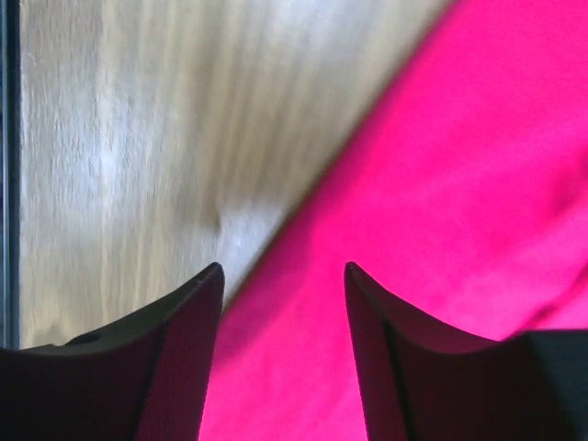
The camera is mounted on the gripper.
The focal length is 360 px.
Query: Pick the nearer of point column 245, row 66 and point column 393, row 309.
Result: point column 393, row 309
Query: Pick the nearer of point column 559, row 74 and point column 84, row 93.
Result: point column 84, row 93
Query: Pick the nearer of point column 250, row 381 and point column 314, row 209.
Result: point column 314, row 209
Query: Camera distance of point column 135, row 156? Use cm.
Result: approximately 14.2 cm
Query: How far apart are point column 250, row 381 and point column 84, row 93 in real space, point to point? Use cm.
Result: approximately 16.9 cm
Query: what is distance between point column 314, row 209 and point column 559, row 74
Use cm.
Result: approximately 11.8 cm
